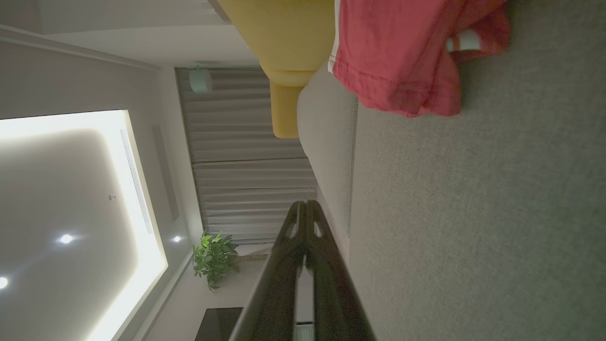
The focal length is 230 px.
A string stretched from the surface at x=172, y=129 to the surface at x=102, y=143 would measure 1.32 metres.
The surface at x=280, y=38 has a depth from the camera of 0.73 metres.
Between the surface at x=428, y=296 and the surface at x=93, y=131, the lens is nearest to the surface at x=428, y=296.
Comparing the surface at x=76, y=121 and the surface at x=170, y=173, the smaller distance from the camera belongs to the surface at x=76, y=121.
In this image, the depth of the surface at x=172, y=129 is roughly 3.52 metres.
